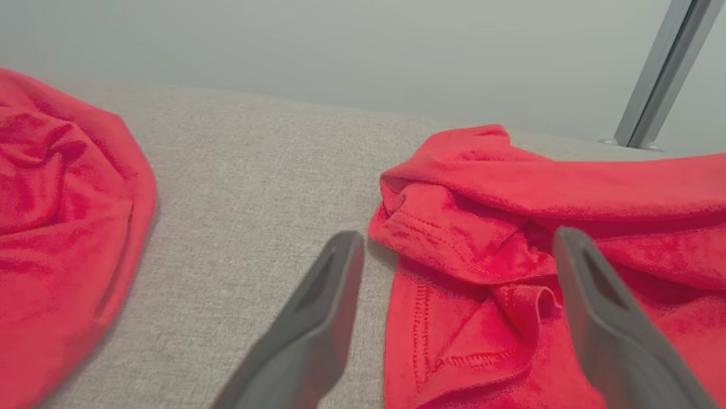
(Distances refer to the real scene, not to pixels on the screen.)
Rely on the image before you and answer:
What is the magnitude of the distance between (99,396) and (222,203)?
109mm

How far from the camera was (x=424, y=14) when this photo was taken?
585mm

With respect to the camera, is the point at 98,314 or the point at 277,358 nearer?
the point at 277,358

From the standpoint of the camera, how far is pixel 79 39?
0.627 m

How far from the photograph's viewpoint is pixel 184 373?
183 mm

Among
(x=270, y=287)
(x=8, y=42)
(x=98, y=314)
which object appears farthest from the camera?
(x=8, y=42)

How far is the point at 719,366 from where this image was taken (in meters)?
0.156

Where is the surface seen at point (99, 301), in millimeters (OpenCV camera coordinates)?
(-92, 34, 193)

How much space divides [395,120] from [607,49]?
1.297 ft

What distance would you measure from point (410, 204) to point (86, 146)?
147 mm

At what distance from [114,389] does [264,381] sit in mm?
127

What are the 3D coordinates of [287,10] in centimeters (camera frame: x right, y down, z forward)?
(-8.5, -22.6, 59.4)

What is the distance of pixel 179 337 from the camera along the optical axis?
0.639 feet

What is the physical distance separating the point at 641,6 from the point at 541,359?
0.562m

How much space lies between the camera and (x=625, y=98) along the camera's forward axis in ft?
2.040

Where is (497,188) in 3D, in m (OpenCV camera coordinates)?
(0.063, -0.008, 0.221)

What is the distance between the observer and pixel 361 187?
0.281m

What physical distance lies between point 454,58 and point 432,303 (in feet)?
1.547

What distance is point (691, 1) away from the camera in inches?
21.57

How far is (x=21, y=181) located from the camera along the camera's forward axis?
23.7 cm

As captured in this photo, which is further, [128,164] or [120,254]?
[128,164]

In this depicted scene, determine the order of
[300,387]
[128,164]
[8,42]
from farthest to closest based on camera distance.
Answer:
[8,42] → [128,164] → [300,387]

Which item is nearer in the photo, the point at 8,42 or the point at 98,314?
the point at 98,314
